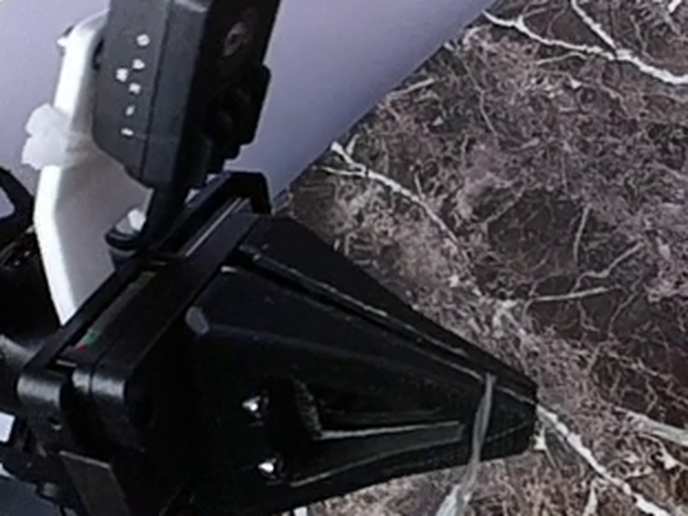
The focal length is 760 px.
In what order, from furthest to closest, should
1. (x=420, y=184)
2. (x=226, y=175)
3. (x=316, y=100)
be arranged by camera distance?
(x=316, y=100)
(x=420, y=184)
(x=226, y=175)

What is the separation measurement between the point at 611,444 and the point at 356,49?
0.39 metres

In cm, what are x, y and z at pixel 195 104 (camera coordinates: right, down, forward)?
(-2.8, -2.9, 13.9)

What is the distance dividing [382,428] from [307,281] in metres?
0.04

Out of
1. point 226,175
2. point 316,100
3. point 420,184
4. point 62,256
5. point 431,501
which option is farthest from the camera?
point 316,100

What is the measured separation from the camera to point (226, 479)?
0.18 metres

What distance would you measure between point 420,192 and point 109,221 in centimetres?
36.5

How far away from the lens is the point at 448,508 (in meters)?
0.40

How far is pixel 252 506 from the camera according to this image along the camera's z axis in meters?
0.19

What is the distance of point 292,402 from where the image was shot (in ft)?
0.60

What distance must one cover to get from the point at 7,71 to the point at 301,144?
0.26 m

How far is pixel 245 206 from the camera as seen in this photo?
21.4 cm

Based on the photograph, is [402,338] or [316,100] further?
[316,100]

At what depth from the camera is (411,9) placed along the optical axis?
617 mm

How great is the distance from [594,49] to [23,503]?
0.60 metres

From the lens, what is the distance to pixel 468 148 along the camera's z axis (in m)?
0.52

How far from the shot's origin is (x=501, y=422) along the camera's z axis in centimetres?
16.5

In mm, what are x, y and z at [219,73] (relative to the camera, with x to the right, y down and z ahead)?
(-24, -36, 143)

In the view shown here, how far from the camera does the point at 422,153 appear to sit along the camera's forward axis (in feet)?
1.77

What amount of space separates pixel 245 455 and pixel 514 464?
247 mm

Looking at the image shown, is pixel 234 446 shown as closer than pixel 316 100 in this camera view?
Yes

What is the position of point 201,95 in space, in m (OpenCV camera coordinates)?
(-0.027, -0.031, 0.140)
